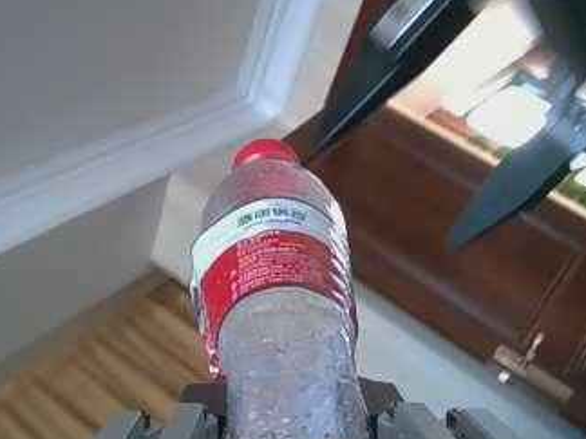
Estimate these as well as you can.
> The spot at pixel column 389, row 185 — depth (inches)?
83.6 inches
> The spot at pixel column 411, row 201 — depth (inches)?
83.1 inches
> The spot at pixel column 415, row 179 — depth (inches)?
82.9 inches
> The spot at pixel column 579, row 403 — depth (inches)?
73.1 inches
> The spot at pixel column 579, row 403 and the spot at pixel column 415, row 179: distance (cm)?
74.6 centimeters
